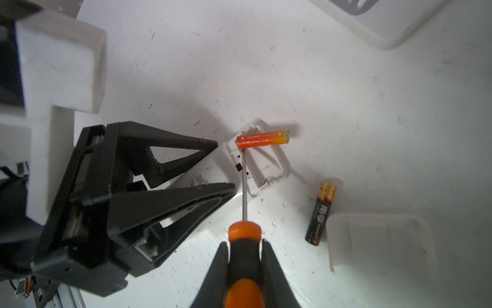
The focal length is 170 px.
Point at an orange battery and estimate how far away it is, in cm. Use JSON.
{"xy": [272, 138], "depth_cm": 13.5}
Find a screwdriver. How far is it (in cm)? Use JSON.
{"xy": [245, 272], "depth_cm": 7.0}
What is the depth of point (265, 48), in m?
0.169
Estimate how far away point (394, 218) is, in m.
0.113
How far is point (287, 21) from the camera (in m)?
0.163
